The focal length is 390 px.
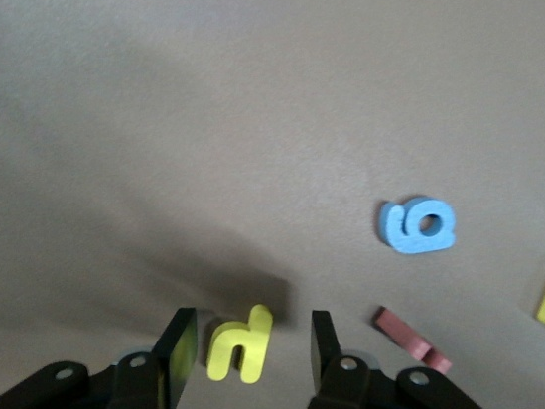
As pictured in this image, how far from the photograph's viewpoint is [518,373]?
200mm

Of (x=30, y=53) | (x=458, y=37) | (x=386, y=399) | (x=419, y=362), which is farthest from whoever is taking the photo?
(x=419, y=362)

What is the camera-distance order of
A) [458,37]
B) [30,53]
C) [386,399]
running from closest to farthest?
[386,399], [30,53], [458,37]

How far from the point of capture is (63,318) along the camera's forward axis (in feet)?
0.514

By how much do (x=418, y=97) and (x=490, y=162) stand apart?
1.89 inches

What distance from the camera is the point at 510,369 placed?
199 millimetres

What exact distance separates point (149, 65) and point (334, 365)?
125 millimetres

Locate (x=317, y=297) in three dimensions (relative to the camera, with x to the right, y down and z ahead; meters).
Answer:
(0.020, 0.042, 0.174)

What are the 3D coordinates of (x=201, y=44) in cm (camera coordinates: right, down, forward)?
(-2.8, -6.3, 14.9)

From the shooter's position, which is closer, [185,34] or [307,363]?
[185,34]

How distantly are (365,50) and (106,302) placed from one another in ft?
0.493

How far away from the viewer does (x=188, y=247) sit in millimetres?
161

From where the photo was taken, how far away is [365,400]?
0.331ft

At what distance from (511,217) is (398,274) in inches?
2.49

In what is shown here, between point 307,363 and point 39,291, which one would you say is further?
point 307,363

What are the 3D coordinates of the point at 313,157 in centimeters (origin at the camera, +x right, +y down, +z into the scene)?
(1.7, -2.0, 16.3)

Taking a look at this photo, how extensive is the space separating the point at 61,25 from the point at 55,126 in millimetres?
37

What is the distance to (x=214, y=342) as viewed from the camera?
0.158 meters

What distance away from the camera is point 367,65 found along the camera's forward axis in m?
0.161

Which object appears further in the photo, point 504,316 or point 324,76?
point 504,316

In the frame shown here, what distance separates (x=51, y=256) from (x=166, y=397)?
7.3 centimetres

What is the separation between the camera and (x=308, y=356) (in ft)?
0.585

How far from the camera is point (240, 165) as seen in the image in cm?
15.9
